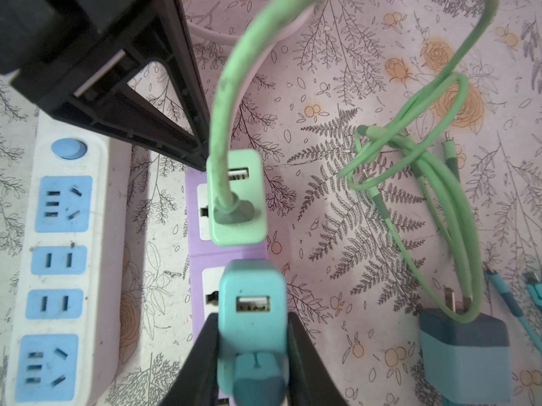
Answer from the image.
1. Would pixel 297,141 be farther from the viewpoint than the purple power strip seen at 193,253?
yep
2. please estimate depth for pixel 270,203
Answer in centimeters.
17.7 cm
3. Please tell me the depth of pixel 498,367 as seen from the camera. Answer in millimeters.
151 mm
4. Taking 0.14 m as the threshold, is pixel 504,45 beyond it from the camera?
yep
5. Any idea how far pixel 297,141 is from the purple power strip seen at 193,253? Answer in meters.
0.112 m
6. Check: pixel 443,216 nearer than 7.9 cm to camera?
nope
